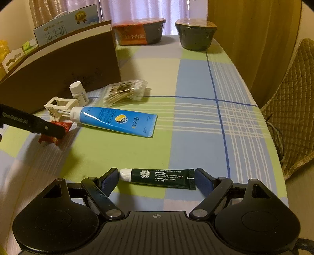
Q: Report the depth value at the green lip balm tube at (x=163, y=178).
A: roughly 5.7in
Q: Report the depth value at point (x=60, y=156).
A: roughly 7.4in
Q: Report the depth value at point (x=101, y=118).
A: roughly 8.2in
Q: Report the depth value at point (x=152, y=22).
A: roughly 14.1in
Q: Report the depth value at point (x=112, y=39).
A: roughly 8.4in
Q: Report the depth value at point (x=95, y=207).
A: roughly 2.5in
